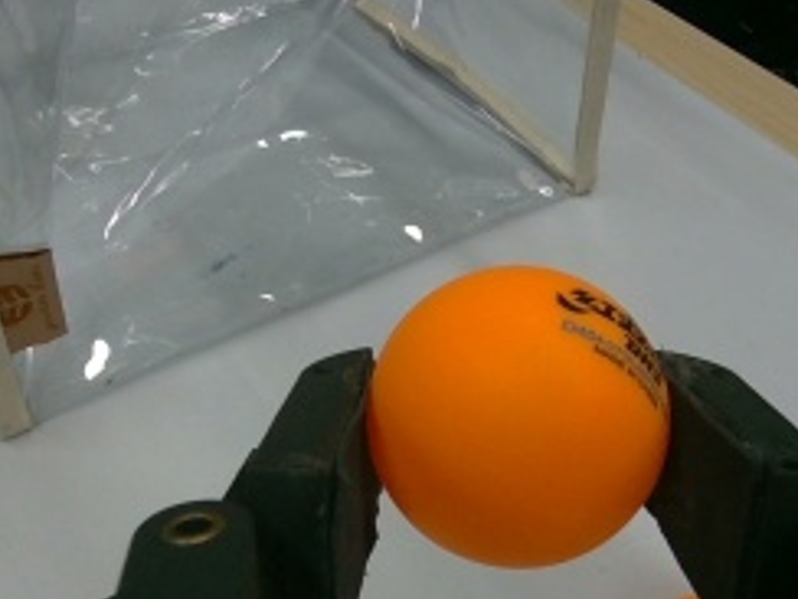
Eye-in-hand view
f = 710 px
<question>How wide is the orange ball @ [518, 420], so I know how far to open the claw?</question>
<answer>~3 centimetres</answer>
